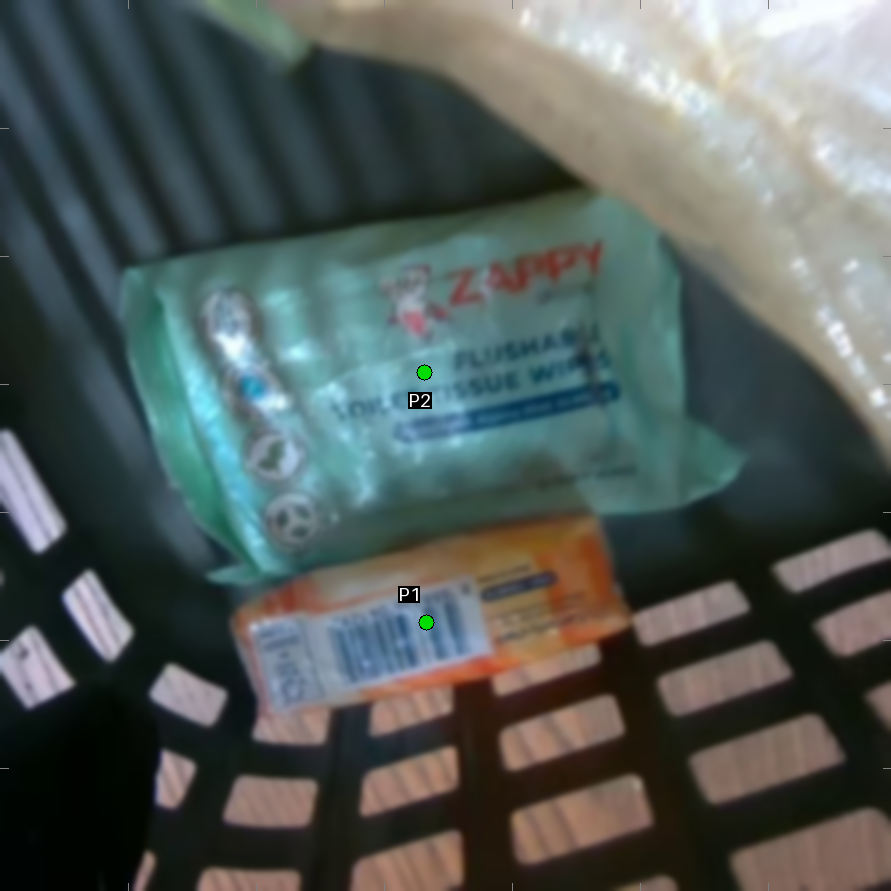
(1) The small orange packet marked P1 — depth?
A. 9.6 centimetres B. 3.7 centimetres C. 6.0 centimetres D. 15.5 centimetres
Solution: D. 15.5 centimetres
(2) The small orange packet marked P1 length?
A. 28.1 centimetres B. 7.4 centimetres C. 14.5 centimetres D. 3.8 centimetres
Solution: B. 7.4 centimetres
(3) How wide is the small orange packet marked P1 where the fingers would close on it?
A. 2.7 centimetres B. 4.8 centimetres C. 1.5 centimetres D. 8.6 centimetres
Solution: A. 2.7 centimetres
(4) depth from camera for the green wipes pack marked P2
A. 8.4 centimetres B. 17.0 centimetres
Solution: B. 17.0 centimetres
